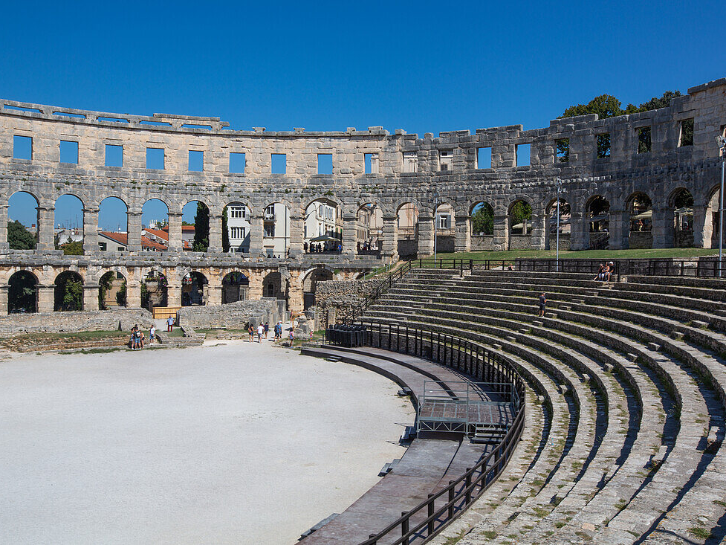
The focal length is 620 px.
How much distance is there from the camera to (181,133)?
1743 inches

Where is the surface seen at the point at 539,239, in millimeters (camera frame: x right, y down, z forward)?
(11247, -2088, 39145)

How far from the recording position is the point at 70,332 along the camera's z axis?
1323 inches

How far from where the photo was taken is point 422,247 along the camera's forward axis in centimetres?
4320

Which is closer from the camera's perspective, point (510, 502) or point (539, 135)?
point (510, 502)

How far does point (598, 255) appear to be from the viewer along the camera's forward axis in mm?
31995

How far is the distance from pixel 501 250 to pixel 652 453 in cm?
3158

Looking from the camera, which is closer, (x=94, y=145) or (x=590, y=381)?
(x=590, y=381)

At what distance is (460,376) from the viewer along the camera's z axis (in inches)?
805

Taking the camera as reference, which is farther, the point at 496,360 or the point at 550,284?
the point at 550,284

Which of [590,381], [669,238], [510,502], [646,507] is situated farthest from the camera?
[669,238]

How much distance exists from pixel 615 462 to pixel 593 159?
104ft

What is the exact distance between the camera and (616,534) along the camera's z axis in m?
6.23

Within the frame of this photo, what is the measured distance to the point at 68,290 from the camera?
215ft

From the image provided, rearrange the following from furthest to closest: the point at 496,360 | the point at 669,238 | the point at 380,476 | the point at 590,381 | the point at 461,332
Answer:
1. the point at 669,238
2. the point at 461,332
3. the point at 496,360
4. the point at 590,381
5. the point at 380,476

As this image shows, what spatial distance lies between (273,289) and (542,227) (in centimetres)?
3148

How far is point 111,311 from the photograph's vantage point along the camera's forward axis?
35942 millimetres

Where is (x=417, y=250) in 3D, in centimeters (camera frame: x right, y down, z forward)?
(392, -155, 4440)

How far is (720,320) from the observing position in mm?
14579

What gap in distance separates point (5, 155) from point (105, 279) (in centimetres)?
2416

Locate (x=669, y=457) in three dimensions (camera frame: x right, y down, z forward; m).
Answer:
(4.16, 2.51, 8.29)

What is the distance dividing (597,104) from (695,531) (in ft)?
161

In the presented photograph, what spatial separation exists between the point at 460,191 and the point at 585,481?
115 feet
